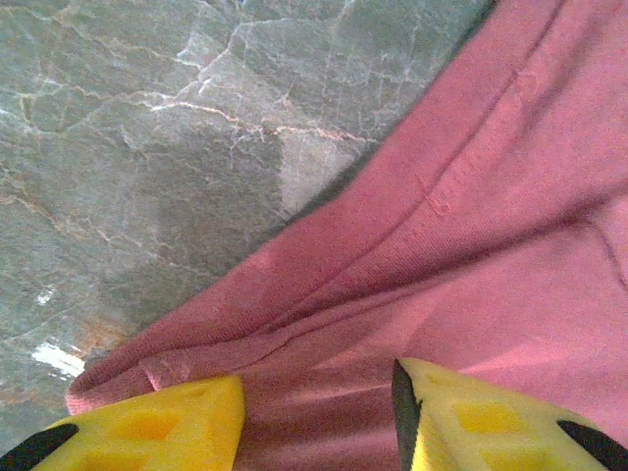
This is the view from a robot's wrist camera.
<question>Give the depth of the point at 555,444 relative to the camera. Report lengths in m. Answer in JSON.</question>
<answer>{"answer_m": 0.057}</answer>
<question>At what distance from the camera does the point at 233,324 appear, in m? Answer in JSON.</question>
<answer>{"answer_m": 0.093}</answer>
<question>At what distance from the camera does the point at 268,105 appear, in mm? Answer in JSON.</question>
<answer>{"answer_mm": 87}</answer>
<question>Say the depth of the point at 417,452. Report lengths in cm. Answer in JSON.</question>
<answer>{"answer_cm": 7.3}</answer>
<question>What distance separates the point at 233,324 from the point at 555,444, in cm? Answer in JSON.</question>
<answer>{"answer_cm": 6.6}</answer>
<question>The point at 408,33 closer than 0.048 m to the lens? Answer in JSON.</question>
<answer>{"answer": false}</answer>
